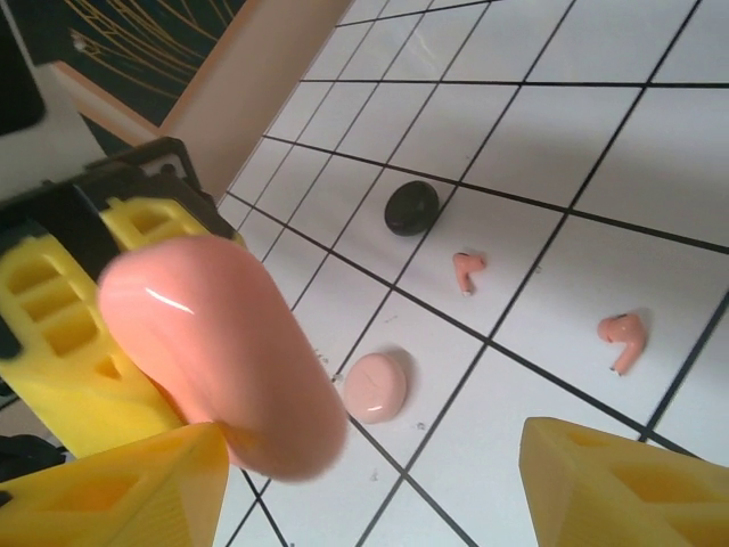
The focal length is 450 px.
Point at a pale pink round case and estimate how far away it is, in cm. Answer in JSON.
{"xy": [376, 385], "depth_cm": 31.4}
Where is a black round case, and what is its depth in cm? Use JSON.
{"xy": [411, 207], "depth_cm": 36.4}
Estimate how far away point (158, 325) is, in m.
0.082
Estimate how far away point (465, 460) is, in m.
0.265
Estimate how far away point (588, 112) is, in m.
0.317
